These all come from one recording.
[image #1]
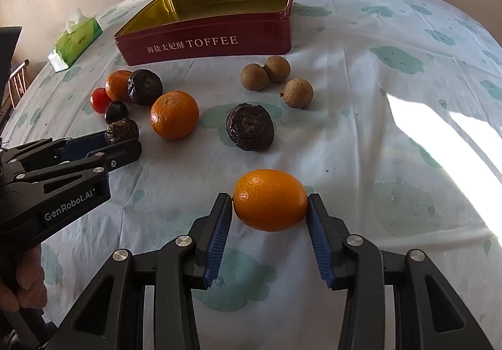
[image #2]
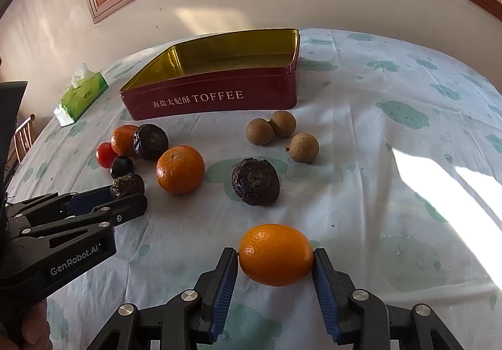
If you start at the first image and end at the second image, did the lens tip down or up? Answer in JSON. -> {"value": "up"}
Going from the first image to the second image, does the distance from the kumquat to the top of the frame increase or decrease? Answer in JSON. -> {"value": "increase"}
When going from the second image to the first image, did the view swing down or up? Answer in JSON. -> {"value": "down"}
